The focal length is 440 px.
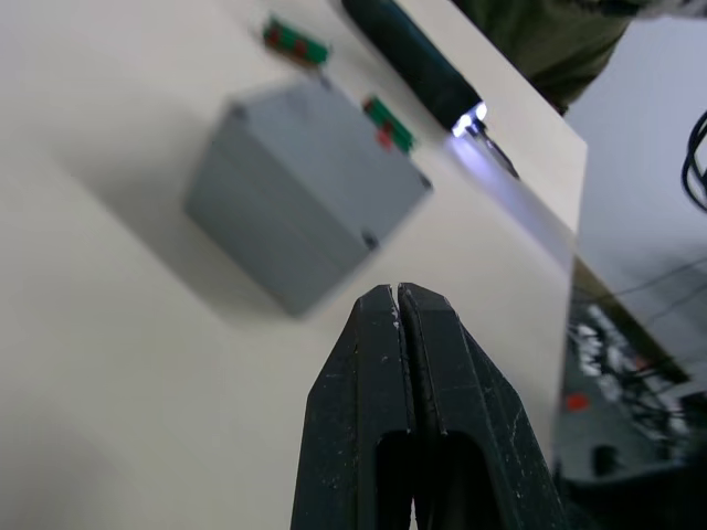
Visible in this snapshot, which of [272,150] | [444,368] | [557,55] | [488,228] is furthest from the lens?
[557,55]

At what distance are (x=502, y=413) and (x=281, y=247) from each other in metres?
0.116

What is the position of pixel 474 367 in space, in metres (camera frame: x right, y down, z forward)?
(0.019, 0.016, 0.066)

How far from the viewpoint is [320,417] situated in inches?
2.42

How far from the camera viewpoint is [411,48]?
36.8cm

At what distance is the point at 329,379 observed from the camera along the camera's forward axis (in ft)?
0.222

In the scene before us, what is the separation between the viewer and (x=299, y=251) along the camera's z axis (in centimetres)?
16.1

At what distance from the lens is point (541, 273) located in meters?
0.318

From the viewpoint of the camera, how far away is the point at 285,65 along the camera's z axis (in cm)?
27.6

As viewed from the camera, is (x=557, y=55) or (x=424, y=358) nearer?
(x=424, y=358)

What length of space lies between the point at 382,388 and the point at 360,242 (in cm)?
9.0

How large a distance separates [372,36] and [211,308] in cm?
30.8

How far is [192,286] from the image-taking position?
160 millimetres

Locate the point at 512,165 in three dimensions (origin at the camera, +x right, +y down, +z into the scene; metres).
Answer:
(0.140, -0.086, 0.382)

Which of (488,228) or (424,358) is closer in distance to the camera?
(424,358)

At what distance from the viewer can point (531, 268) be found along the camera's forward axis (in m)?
0.313

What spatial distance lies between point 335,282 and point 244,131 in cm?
6.1

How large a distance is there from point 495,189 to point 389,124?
4.41 inches

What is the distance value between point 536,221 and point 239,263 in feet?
0.903

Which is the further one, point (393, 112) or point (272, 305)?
point (393, 112)

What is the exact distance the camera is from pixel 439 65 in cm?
36.9

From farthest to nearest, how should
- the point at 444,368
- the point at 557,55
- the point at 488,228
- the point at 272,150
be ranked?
1. the point at 557,55
2. the point at 488,228
3. the point at 272,150
4. the point at 444,368

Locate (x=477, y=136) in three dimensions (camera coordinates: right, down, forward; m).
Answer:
(0.110, -0.112, 0.383)
